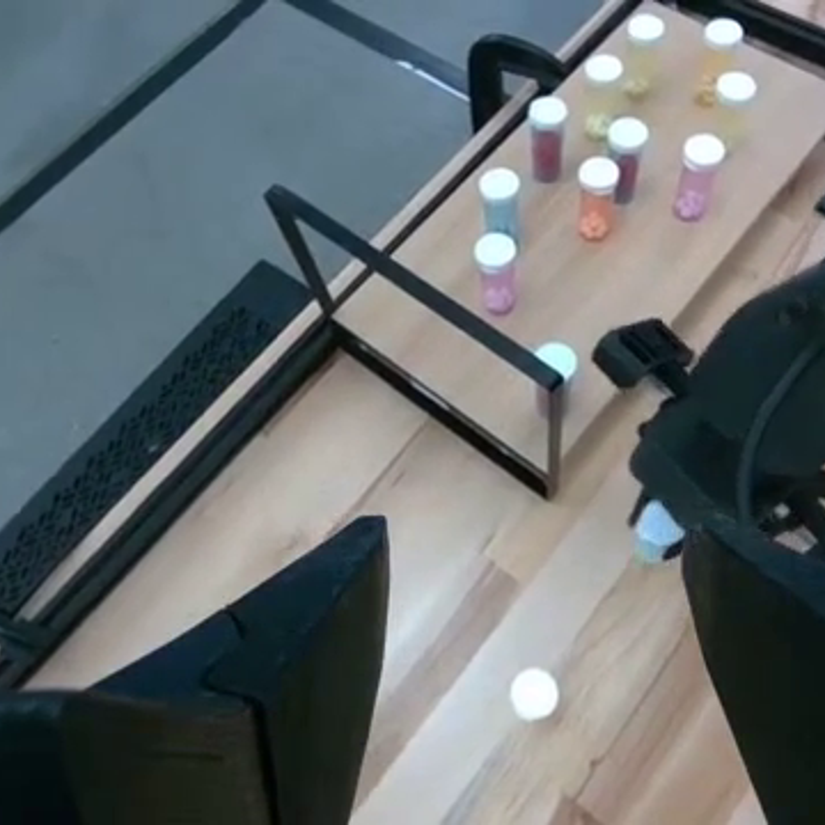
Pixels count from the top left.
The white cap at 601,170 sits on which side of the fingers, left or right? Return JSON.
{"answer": "right"}

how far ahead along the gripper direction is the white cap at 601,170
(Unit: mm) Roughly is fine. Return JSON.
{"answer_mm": 425}

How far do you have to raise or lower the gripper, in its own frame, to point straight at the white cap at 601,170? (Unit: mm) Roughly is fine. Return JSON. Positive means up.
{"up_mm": 44}

